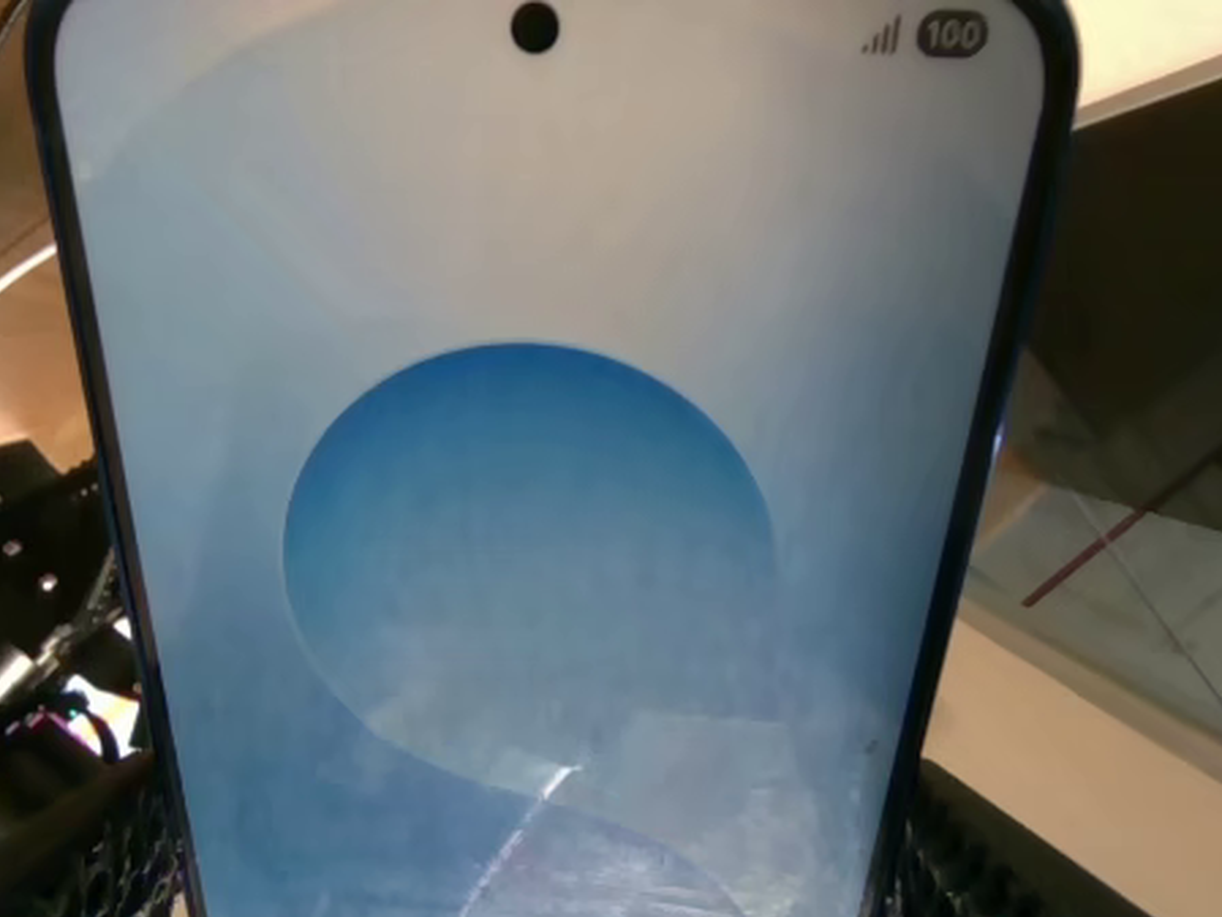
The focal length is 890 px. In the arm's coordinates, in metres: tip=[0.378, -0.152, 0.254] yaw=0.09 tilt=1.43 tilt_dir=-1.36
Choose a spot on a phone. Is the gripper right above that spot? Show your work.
Phone: pixel (553, 273)
Where the gripper would land: (531, 803)
Error right in the image ≈ 0.039 m
Error up in the image ≈ 0.007 m
Image right, in the arm's axes = (cos(yaw), sin(yaw)) = (cos(0.09), sin(0.09)) = (0.996, 0.090)
Image up, in the arm's axes = (-sin(yaw), cos(yaw)) = (-0.090, 0.996)
Move = error right * image right + error up * image up = 0.039 * (0.996, 0.090) + 0.007 * (-0.090, 0.996) = (0.038, 0.010) m
New position = tip + move = (0.378, -0.152) + (0.038, 0.010) = (0.416, -0.142) m
Length of the move = sqrt(0.038^2 + 0.010^2) = 0.039 m
Lined up (within 0.02 m)? 0.039 >= 0.02, so no
